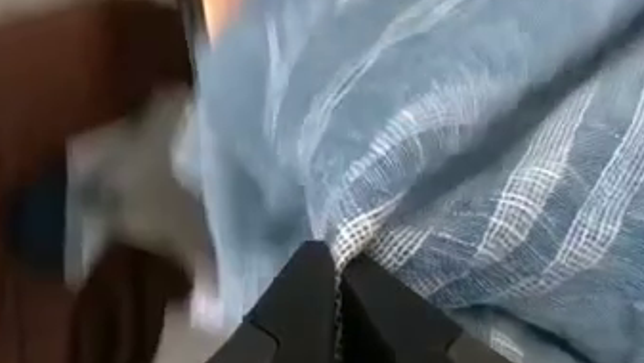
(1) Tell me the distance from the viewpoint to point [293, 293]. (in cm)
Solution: Estimated at 8.4 cm.
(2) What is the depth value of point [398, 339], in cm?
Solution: It's roughly 7.3 cm from the lens.
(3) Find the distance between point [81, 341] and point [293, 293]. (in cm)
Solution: Estimated: 84.3 cm.
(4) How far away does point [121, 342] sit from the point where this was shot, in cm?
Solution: The camera is 83.1 cm from point [121, 342].
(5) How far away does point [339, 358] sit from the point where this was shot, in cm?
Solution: Looks like 9.4 cm.
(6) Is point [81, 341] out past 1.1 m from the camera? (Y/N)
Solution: N
